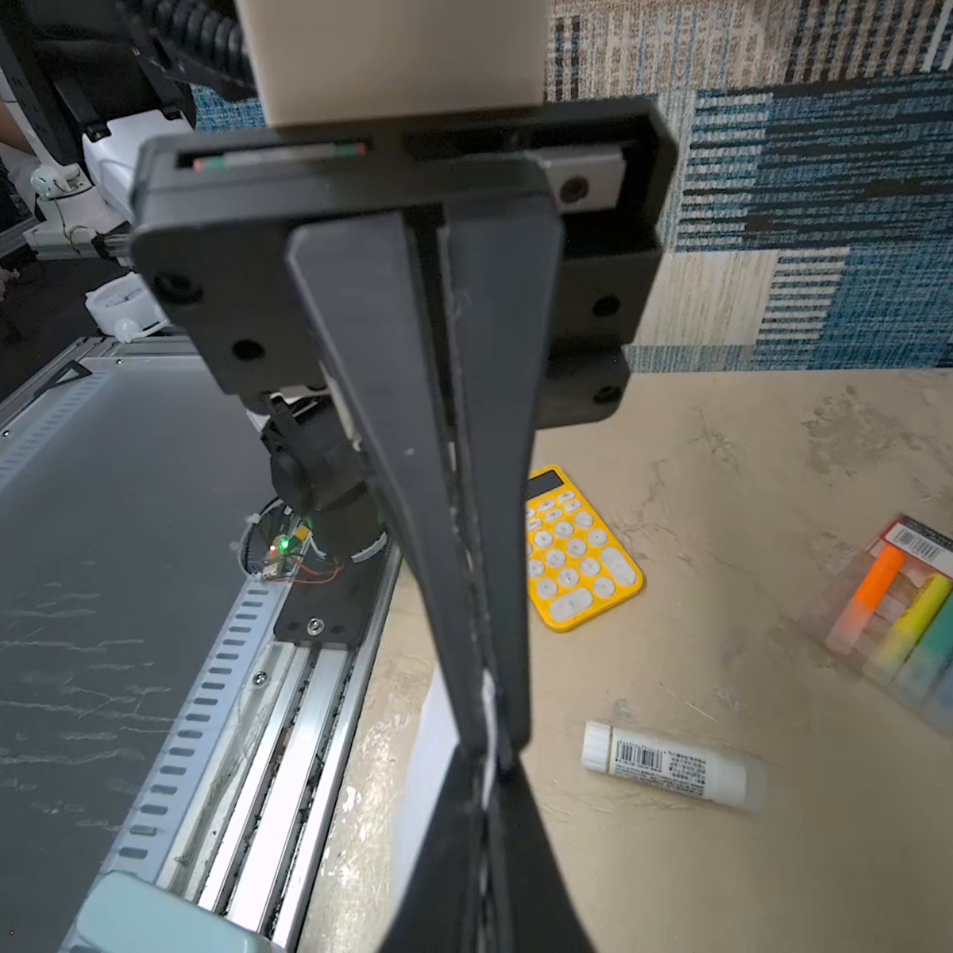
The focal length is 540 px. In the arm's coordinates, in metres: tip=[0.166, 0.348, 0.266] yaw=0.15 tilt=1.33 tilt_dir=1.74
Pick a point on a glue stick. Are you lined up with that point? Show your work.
Glue stick: pixel (727, 779)
Where the gripper would land, going straight down: (478, 776)
Error right in the image: about 0.122 m
Error up in the image: about 0.082 m
Image right, in the arm's axes = (cos(yaw), sin(yaw)) = (cos(0.15), sin(0.15)) = (0.989, 0.149)
Image up, in the arm's axes = (-sin(yaw), cos(yaw)) = (-0.149, 0.989)
Move = error right * image right + error up * image up = 0.122 * (0.989, 0.149) + 0.082 * (-0.149, 0.989) = (0.108, 0.099) m
Target = tip + move = (0.166, 0.348) + (0.108, 0.099) = (0.274, 0.447) m
Length of the move = sqrt(0.108^2 + 0.099^2) = 0.147 m
Lined up (within 0.02 m)? 0.147 >= 0.02, so no
